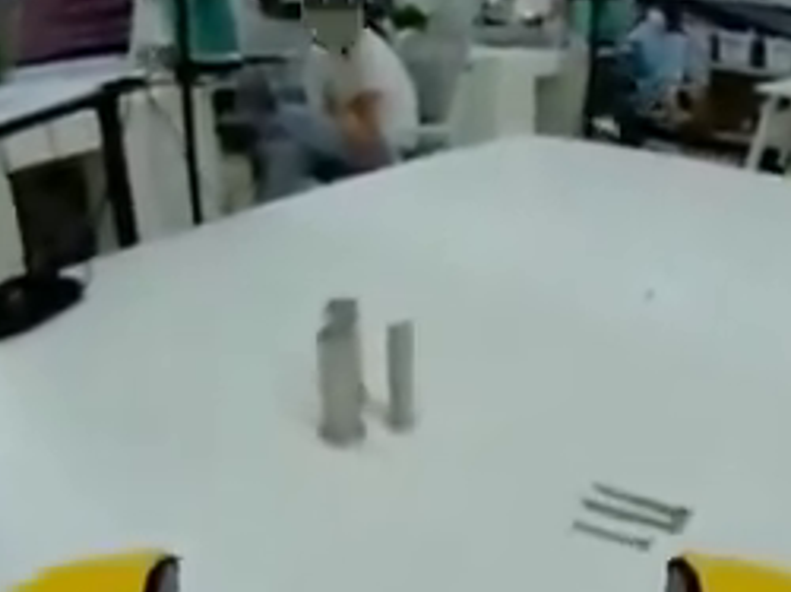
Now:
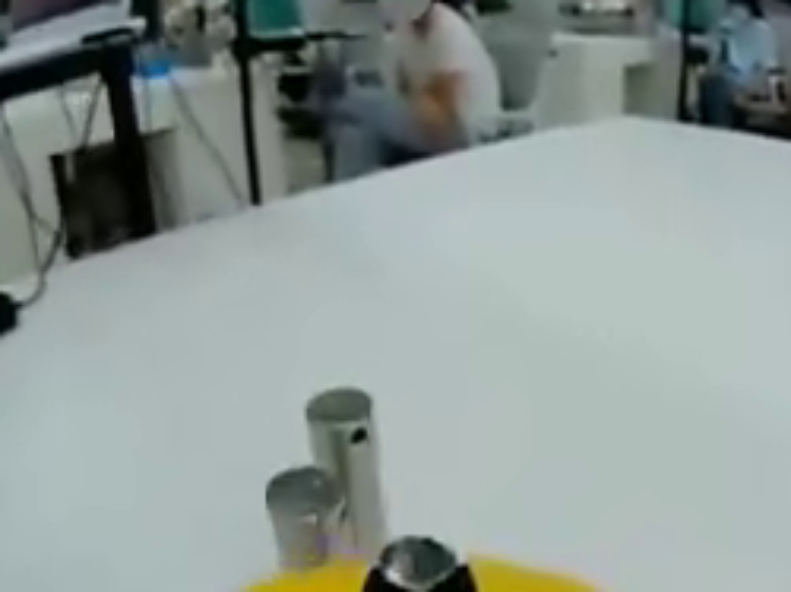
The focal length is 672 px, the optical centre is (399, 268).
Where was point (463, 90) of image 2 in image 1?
[384, 107]
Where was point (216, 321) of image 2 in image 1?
[230, 293]
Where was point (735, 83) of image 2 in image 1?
[640, 93]
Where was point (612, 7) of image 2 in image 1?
[524, 17]
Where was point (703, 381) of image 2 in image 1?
[545, 316]
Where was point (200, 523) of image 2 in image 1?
[255, 394]
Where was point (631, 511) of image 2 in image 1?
[494, 377]
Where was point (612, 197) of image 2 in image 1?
[500, 205]
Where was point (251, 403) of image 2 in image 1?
[268, 336]
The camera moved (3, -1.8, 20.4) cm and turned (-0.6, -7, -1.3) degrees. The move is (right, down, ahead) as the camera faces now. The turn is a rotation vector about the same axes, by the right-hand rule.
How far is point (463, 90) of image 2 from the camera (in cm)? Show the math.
Same point in image 1: (384, 107)
Lens distortion: small
Without the rotation = (384, 107) rotated by (0.6, 7, 1.3) degrees = (470, 99)
Disparity in y = 99 - 90 = 9 px, too small to triangulate
Estimated depth: about 215.4 cm
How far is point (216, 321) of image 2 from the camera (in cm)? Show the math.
Same point in image 1: (230, 293)
Lens distortion: small
Without the rotation = (230, 293) rotated by (0.6, 7, 1.3) degrees = (315, 283)
Disparity in x = 315 - 216 = 99 px
Pixels from centre = 315 - 399 = -84 px
Depth = (focal length * move right - pixels from centre * move ahead) / disparity = (672 * 3 - (-84) * 20.4) / 99 = (2016 - (-1713.6)) / 99 = 3729.6 / 99 = 37.7 cm
